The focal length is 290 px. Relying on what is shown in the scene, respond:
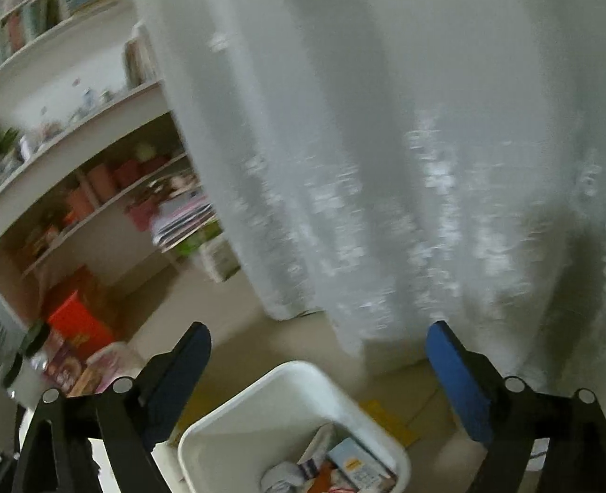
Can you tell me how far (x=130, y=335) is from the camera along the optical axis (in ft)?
3.217

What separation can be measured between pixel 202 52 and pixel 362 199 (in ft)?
1.243

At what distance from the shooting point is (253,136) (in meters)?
0.483

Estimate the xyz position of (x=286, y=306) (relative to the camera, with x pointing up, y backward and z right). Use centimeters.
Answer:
(-14.9, -71.3, -4.3)

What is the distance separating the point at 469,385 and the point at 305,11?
0.980ft

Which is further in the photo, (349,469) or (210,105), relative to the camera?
(210,105)

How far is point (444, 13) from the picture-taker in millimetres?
129

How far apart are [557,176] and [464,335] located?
0.682 ft

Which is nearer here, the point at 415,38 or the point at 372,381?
the point at 415,38

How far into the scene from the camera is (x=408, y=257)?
0.362m

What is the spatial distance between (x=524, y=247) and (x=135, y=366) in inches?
24.10

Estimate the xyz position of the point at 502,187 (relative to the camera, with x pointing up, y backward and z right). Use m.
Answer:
(0.035, -0.138, 0.116)

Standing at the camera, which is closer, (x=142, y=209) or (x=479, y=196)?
(x=479, y=196)

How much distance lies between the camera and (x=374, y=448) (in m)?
0.356

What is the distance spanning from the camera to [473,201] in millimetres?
172

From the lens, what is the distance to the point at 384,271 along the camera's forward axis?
0.361 m

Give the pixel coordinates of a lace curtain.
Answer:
[414,138]

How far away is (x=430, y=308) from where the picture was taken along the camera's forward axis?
418 millimetres
